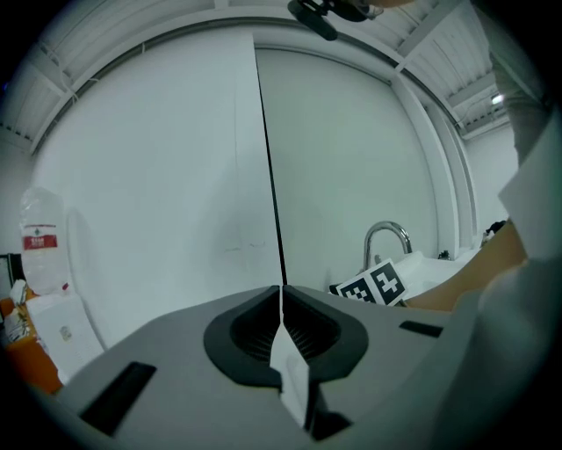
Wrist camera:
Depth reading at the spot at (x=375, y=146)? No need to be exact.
~67cm
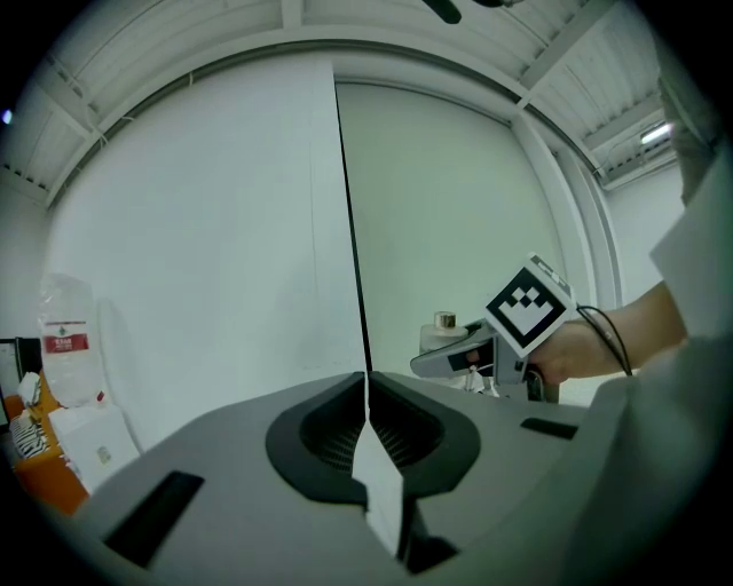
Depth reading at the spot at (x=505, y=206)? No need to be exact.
~76cm
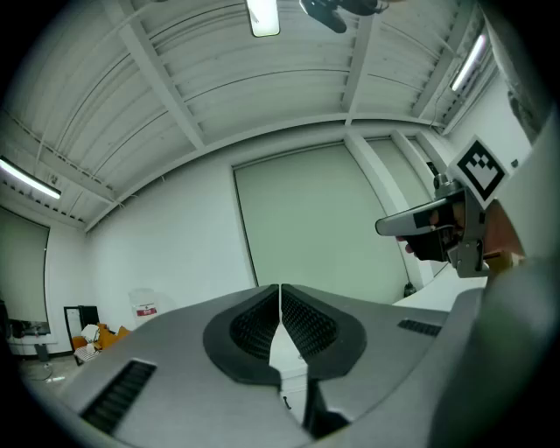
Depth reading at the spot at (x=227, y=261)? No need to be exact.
~108cm
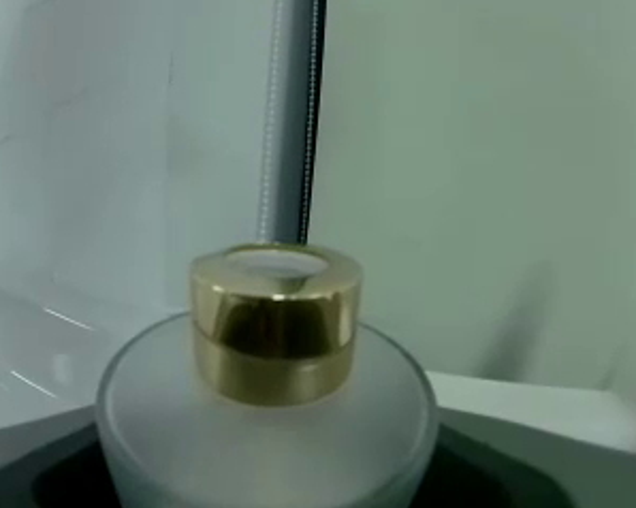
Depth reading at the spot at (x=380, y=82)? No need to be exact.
~24cm
